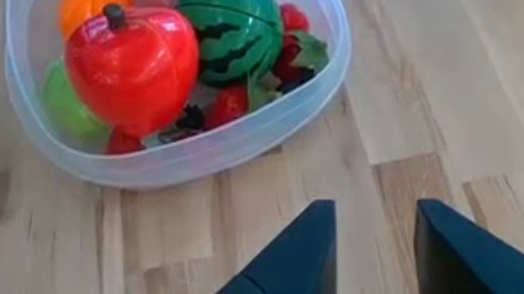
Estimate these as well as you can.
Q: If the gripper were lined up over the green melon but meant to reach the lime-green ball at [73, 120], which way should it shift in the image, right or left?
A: left
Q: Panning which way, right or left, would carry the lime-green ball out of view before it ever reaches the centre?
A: right
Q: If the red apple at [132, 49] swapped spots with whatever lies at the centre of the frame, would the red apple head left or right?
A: right
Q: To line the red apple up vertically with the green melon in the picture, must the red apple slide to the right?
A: yes
